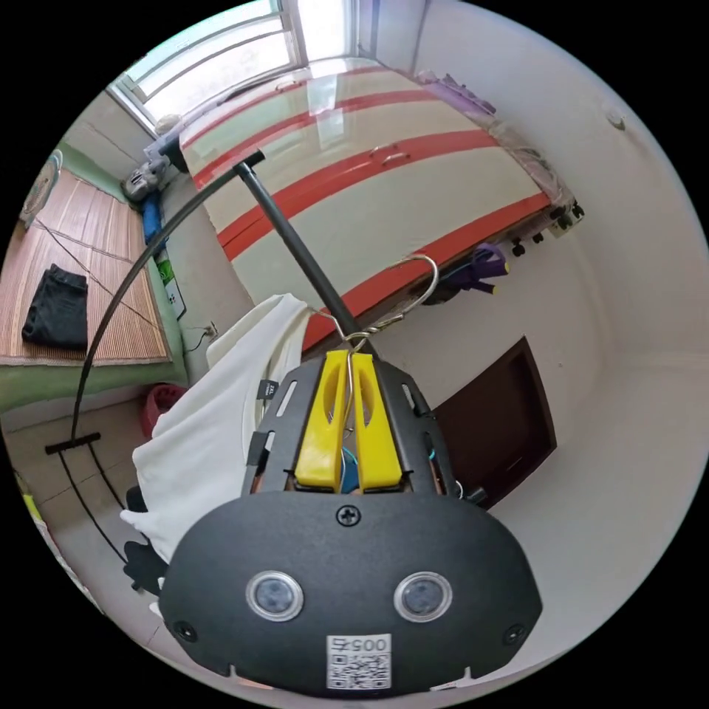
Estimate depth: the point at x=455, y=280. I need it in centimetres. 82.1cm
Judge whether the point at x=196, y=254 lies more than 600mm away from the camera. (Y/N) Y
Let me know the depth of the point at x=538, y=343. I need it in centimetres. 127.4cm
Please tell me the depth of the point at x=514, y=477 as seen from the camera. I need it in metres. 1.404m
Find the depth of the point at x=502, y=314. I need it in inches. 48.5in
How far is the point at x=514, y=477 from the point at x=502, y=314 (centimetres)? 150.9cm
